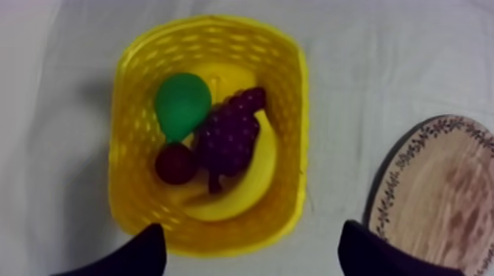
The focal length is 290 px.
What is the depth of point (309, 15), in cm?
38.4
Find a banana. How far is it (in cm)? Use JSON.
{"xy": [266, 158], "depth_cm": 32.2}
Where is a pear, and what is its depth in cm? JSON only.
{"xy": [181, 103], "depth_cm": 30.4}
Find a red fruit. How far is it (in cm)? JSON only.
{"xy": [174, 163], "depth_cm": 32.1}
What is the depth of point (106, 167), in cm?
37.2
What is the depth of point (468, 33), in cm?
39.0
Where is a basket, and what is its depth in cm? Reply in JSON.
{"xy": [295, 110], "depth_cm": 27.2}
